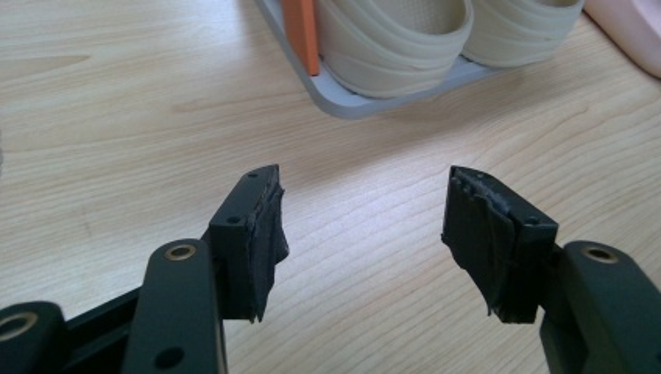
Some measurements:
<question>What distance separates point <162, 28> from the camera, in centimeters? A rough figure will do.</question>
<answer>22 cm.</answer>
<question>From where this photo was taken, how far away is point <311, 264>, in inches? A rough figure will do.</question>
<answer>7 in.</answer>
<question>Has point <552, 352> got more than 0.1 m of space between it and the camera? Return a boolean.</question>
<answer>False</answer>
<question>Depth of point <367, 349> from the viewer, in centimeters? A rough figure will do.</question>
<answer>16 cm.</answer>
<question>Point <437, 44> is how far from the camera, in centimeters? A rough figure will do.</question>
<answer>18 cm.</answer>
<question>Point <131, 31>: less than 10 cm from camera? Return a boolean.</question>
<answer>False</answer>
